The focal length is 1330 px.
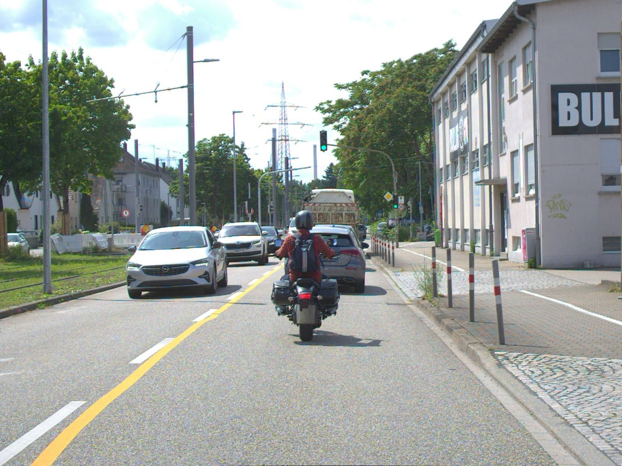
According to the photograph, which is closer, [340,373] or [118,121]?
[340,373]

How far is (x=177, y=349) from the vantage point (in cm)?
1513

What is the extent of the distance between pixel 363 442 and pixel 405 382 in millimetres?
3362

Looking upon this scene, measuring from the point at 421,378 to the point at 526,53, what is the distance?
3076cm

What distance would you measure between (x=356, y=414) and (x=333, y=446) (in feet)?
5.08

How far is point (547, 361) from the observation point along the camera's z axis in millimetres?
13486

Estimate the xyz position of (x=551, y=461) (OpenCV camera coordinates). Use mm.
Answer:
(1518, 1437, 8392)

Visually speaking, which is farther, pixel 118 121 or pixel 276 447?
pixel 118 121

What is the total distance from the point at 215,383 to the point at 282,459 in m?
3.73

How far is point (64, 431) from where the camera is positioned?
9137 mm

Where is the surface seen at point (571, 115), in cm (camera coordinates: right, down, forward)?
(726, -325, 3705)

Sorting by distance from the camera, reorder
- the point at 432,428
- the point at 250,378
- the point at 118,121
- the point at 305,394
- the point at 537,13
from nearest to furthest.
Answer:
the point at 432,428 < the point at 305,394 < the point at 250,378 < the point at 537,13 < the point at 118,121

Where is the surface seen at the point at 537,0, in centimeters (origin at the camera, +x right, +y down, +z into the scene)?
(628, -642, 3684)

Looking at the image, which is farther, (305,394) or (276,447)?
(305,394)

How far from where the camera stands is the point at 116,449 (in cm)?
864

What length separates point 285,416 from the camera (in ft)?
32.5

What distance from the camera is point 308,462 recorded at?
8.16m

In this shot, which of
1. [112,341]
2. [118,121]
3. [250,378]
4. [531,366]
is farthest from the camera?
[118,121]

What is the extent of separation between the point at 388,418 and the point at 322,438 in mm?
1042

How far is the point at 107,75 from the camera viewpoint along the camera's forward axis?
258 feet

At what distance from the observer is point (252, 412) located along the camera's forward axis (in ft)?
33.6

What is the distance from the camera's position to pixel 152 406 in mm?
10472

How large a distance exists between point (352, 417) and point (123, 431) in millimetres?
1840
